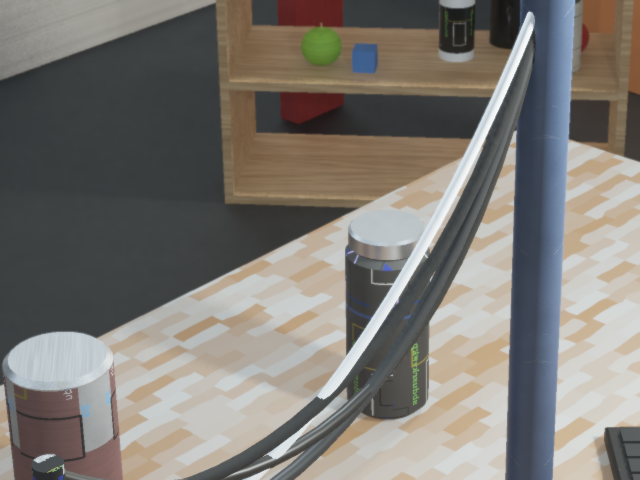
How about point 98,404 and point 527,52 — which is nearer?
point 527,52

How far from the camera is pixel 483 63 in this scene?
3143 millimetres

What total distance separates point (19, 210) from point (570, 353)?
1.881 metres

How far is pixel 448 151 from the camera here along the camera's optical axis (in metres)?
3.334

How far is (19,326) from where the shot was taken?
2820 mm

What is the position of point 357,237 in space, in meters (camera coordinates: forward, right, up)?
(1.308, 0.026, 0.002)

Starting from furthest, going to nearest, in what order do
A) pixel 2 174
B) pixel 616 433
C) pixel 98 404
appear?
pixel 2 174 → pixel 616 433 → pixel 98 404

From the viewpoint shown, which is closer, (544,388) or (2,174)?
(544,388)

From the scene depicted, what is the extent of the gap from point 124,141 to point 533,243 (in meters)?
2.497

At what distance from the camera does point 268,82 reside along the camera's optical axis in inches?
121.42

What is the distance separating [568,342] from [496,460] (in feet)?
0.590

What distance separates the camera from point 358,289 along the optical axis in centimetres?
132.0

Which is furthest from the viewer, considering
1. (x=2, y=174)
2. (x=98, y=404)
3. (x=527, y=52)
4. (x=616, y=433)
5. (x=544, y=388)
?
(x=2, y=174)

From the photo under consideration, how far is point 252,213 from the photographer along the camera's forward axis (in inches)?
124.25

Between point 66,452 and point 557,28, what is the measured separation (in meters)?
0.480

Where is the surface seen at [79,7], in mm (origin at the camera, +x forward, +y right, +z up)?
(3811, -495, 479)

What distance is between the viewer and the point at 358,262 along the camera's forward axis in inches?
51.66

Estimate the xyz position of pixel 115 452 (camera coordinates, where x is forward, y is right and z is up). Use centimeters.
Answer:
(126.1, -13.9, -14.5)

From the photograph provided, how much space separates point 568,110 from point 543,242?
74 millimetres

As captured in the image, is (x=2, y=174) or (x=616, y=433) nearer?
(x=616, y=433)

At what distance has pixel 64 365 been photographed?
4.032 ft

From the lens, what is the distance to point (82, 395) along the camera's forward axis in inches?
47.92

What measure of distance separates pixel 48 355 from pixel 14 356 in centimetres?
2.3
